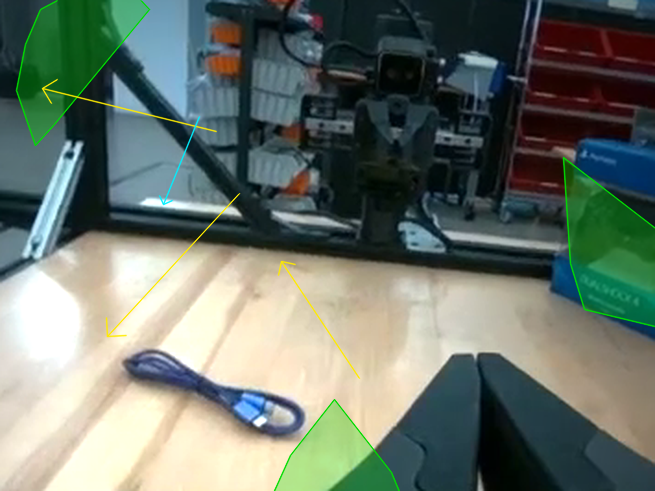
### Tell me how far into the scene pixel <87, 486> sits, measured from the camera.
34 cm

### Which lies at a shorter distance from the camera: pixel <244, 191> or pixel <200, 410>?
pixel <200, 410>

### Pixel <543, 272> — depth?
74 cm

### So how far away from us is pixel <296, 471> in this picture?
36 cm

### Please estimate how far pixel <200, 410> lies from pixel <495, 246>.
51 cm

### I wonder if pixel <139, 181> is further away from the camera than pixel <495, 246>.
yes

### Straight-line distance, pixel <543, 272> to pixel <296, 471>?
49 cm

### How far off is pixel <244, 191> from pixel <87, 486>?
45 cm

